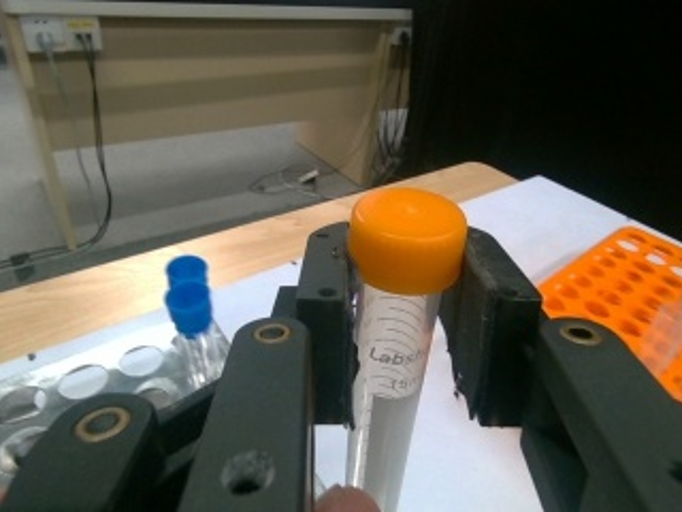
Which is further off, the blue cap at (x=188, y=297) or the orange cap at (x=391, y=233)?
The farther one is the blue cap.

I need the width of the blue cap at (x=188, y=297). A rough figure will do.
The blue cap at (x=188, y=297): about 15 mm.

